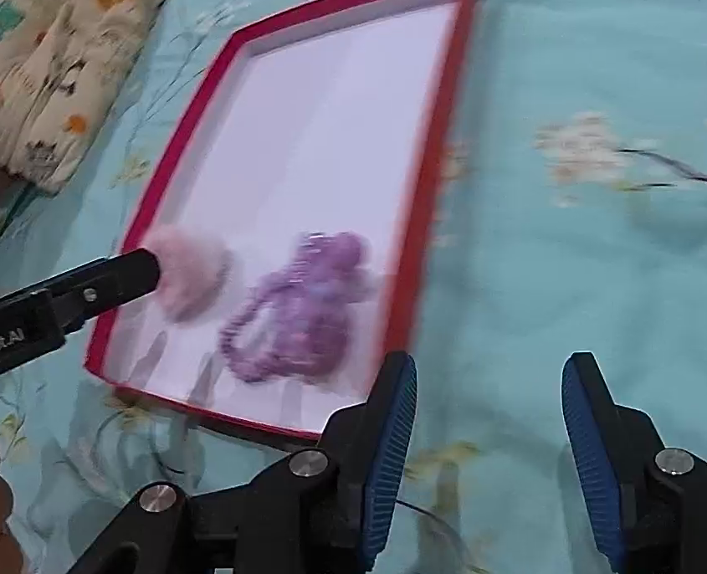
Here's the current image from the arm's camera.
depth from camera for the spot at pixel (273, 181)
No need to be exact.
That's 31 cm.
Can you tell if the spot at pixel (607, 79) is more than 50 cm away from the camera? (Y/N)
N
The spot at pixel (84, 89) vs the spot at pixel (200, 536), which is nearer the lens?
I'd say the spot at pixel (200, 536).
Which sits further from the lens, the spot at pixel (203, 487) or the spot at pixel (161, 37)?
Probably the spot at pixel (161, 37).
